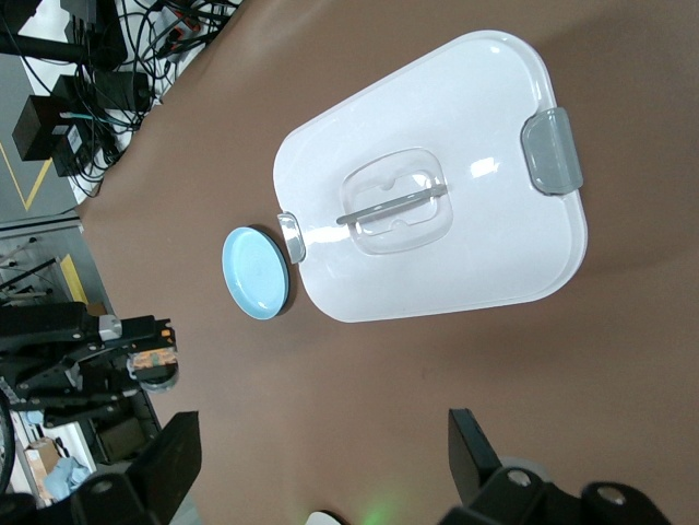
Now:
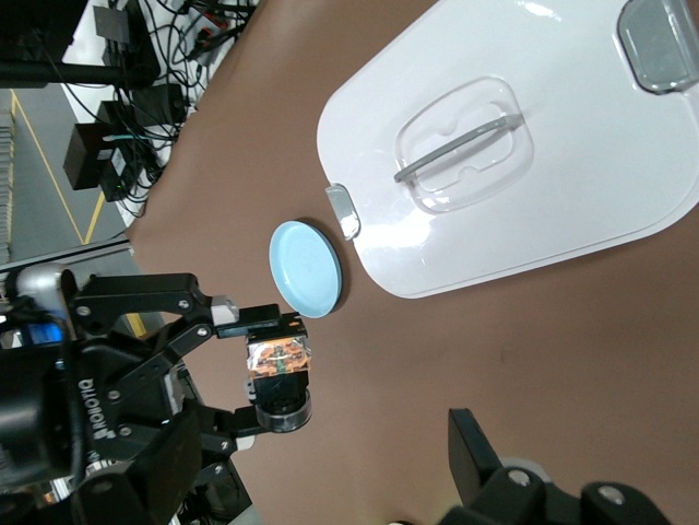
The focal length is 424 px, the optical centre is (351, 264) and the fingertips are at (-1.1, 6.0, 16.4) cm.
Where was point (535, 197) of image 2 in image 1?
[451, 255]
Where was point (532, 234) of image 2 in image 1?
[446, 285]
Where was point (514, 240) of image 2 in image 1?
[432, 287]
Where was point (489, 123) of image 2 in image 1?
[418, 192]
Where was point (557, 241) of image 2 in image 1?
[465, 294]
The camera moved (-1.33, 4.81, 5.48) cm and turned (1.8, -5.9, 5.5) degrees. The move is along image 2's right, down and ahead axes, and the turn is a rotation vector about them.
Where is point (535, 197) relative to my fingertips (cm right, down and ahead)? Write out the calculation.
In image 1: (451, 255)
Lens distortion: small
Without the rotation = (451, 255) rotated by (-1.8, 5.9, -5.5) degrees = (498, 256)
Shift in y = 256 - 197 = 59 px
Pixels from centre = 256 - 264 = -8 px
Depth = (focal length * move down - pixels from centre * move ahead) / shift = (424 * 4.81 - (-8) * 5.48) / 59 = (2039.44 - (-43.84)) / 59 = 2083.28 / 59 = 35.3 cm
Right of the camera = (x - centre x) * depth / focal length = (535 - 351) * 35.3 / 424 = 15.3 cm
Down from the camera = (y - centre y) * depth / focal length = (197 - 264) * 35.3 / 424 = -5.6 cm
From the fingertips = (right, down, depth) - fingertips = (15.3, -5.6, 35.3) - (-1.1, 6.0, 16.4) = (16.4, -11.6, 18.9) cm
Would the fingertips close on that exact spot? no
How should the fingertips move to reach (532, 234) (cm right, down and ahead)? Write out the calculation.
In image 1: (446, 285)
Lens distortion: small
Without the rotation = (446, 285) rotated by (-1.8, 5.9, -5.5) degrees = (496, 288)
Shift in y = 288 - 234 = 54 px
Pixels from centre = 288 - 264 = 24 px
Depth = (focal length * move down - pixels from centre * move ahead) / shift = (424 * 4.81 - 24 * 5.48) / 54 = (2039.44 - 131.52) / 54 = 1907.92 / 54 = 35.3 cm
Right of the camera = (x - centre x) * depth / focal length = (532 - 351) * 35.3 / 424 = 15.1 cm
Down from the camera = (y - centre y) * depth / focal length = (234 - 264) * 35.3 / 424 = -2.5 cm
From the fingertips = (right, down, depth) - fingertips = (15.1, -2.5, 35.3) - (-1.1, 6.0, 16.4) = (16.2, -8.5, 18.9) cm
Would the fingertips close on that exact spot? no
